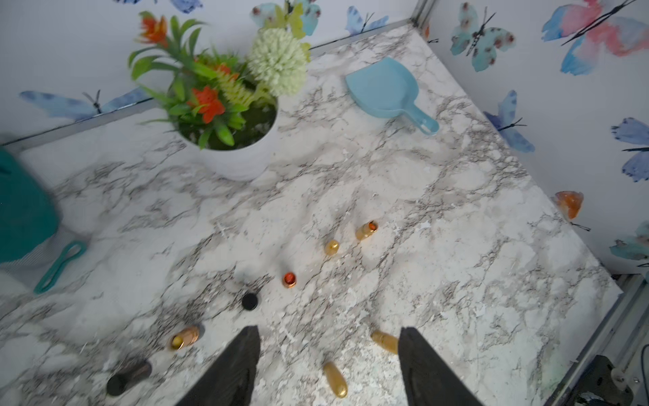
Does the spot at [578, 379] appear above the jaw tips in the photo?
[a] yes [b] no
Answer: [b]
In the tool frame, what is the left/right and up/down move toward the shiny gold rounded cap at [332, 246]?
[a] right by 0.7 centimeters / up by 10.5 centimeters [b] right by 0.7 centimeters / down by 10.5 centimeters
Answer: [b]
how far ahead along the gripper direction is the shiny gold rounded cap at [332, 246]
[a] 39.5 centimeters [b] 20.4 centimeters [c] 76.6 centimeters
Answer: [b]
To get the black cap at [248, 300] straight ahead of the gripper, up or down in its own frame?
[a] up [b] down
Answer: [b]
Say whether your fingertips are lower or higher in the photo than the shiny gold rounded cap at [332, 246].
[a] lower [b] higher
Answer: [a]
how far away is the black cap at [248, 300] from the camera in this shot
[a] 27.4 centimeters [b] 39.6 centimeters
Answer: [a]
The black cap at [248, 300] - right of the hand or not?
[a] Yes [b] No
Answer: [b]
